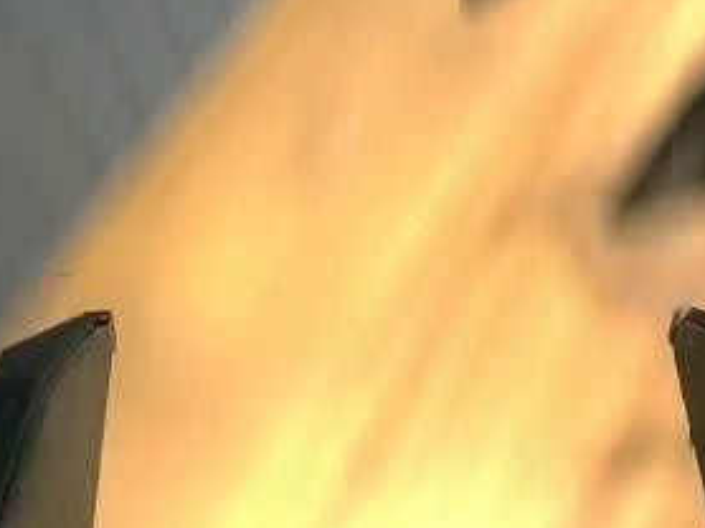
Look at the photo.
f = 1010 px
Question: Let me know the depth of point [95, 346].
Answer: 0.120m

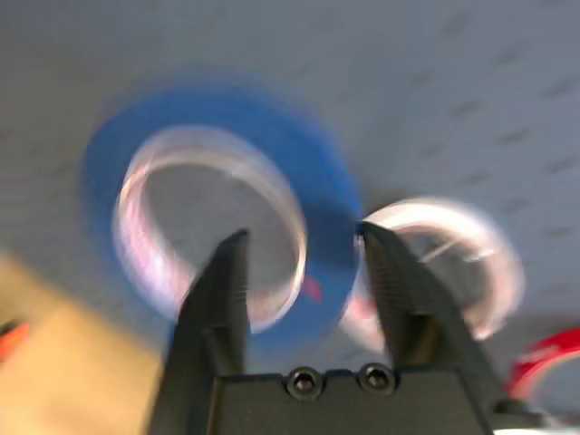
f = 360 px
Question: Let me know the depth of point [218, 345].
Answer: 0.083m

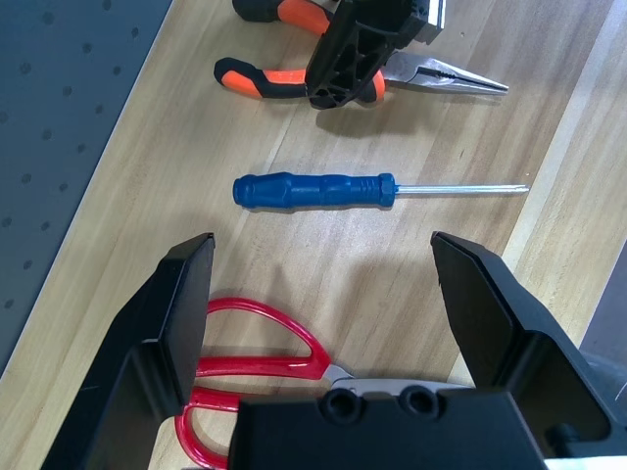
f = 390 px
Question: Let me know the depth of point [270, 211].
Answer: 0.227m

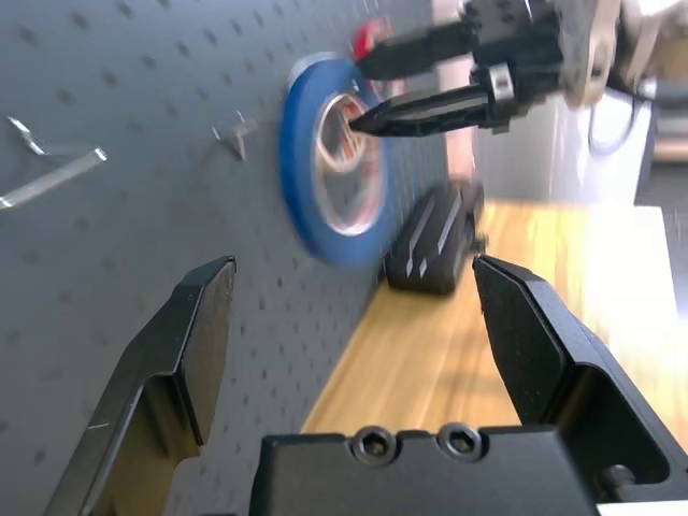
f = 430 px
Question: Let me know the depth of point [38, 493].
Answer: 0.185m

